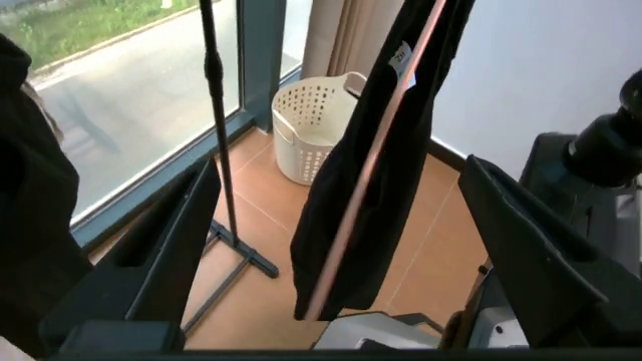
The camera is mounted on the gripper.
**depth of pixel [613, 216]
Reply in plain English.**
It's roughly 432 millimeters from the lens.

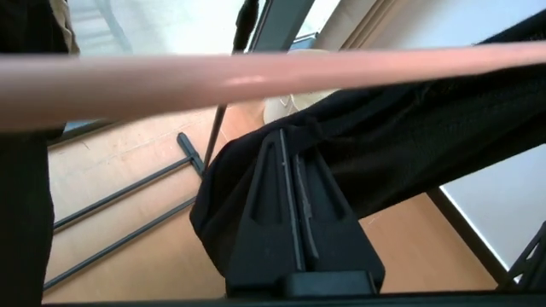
**depth of pixel [124, 270]
Reply in plain English.**
It's roughly 993 millimeters from the lens.

